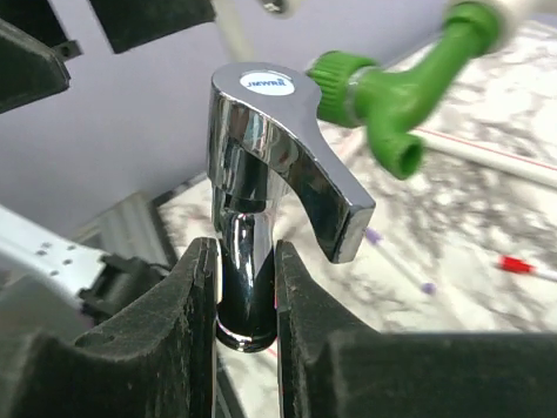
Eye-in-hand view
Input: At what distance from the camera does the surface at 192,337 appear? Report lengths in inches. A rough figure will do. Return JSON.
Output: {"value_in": 4}
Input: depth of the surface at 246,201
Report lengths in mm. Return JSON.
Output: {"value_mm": 125}
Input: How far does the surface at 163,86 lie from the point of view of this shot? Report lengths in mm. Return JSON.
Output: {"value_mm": 721}
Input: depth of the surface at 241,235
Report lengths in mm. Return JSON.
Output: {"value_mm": 128}
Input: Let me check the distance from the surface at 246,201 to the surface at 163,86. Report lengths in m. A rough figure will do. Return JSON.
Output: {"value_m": 0.65}
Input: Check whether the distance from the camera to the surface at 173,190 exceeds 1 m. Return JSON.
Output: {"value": false}
